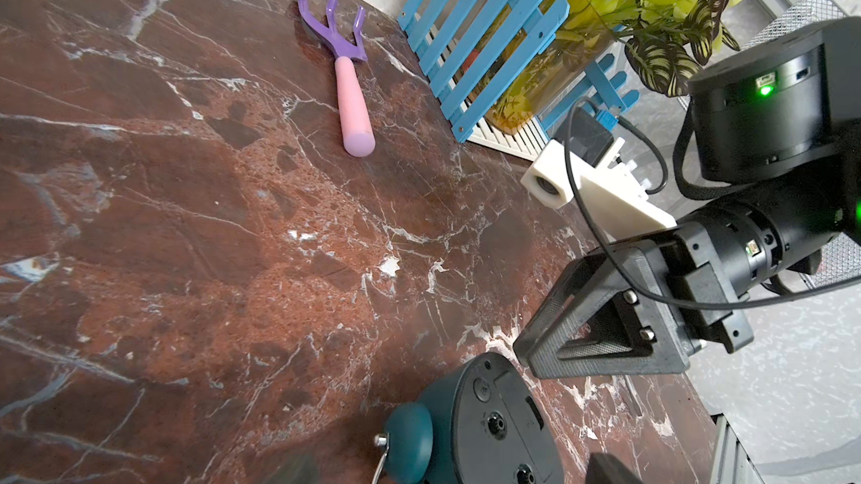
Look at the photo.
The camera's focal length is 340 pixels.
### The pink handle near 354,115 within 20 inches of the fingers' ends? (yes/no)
yes

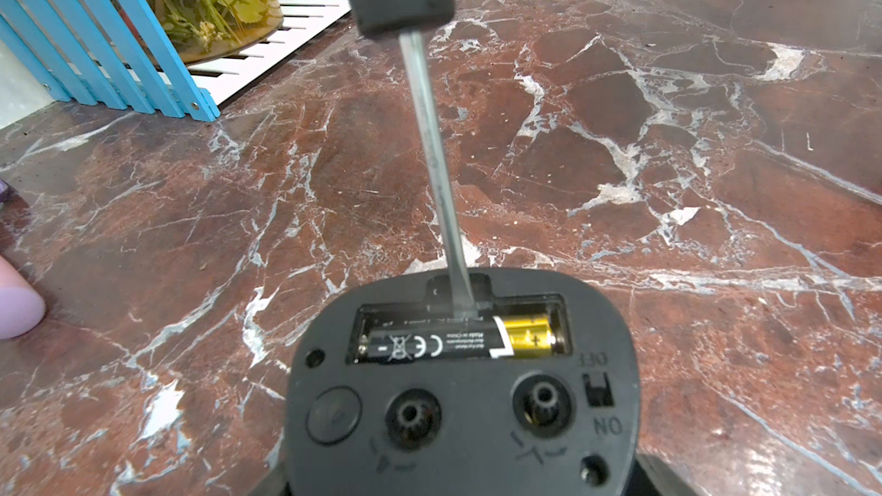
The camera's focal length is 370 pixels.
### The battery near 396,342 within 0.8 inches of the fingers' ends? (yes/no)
no

